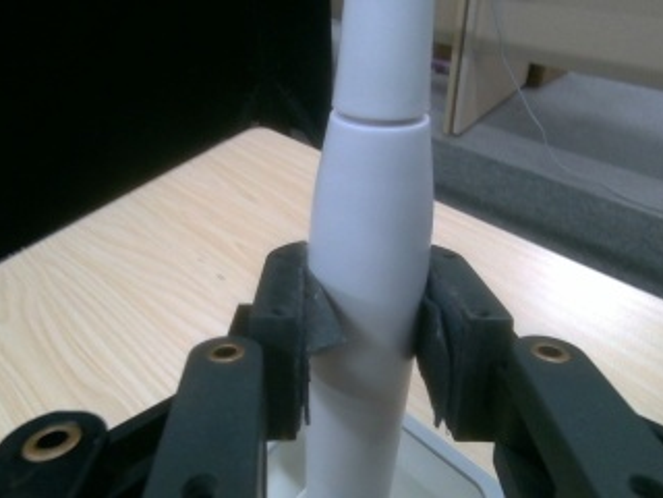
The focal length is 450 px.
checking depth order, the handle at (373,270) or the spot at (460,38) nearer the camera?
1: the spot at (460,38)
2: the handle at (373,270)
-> 2
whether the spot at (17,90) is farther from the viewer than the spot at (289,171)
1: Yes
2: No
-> 1
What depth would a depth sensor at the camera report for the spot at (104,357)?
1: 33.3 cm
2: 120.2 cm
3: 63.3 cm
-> 1
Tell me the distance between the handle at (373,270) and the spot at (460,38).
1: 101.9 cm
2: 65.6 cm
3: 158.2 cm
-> 3
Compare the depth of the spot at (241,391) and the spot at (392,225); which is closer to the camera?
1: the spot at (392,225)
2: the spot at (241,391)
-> 2
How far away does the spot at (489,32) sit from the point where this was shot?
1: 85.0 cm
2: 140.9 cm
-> 2
